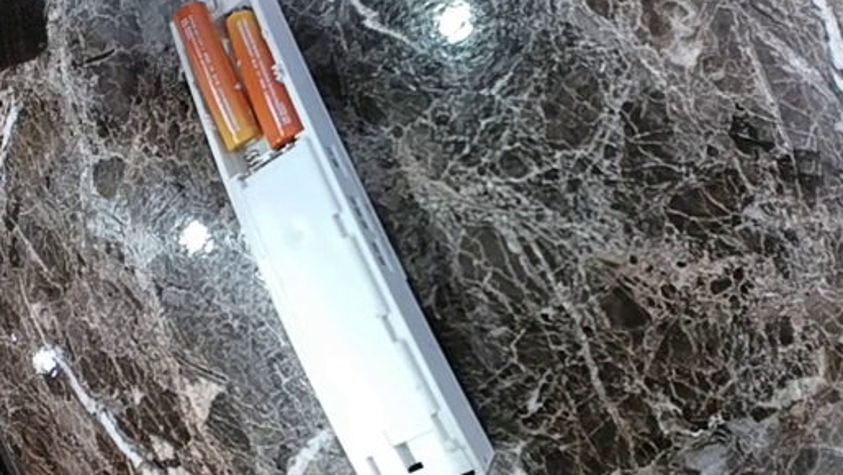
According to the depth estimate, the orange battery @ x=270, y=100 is 0.134 meters from the camera.
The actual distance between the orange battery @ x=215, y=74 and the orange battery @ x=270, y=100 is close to 0.018 meters.
